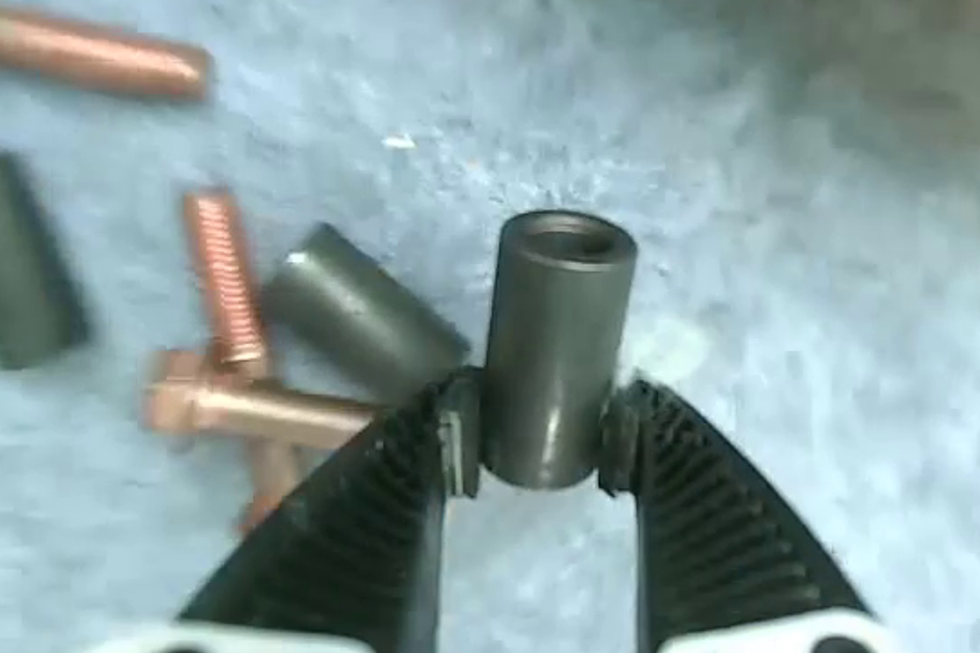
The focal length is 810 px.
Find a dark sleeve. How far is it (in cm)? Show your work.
Position in the image: (555, 333)
Edge pixels: (528, 486), (574, 212)
Size in the image = √((574 - 528)² + (486 - 212)²) = 278 px
Real size ≈ 3.9 cm
Depth = focal length × real size / size in the image = 810 × 3.9 / 278 = 11.4 cm
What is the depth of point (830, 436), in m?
0.16
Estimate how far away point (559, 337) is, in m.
0.10
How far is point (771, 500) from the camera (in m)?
0.10
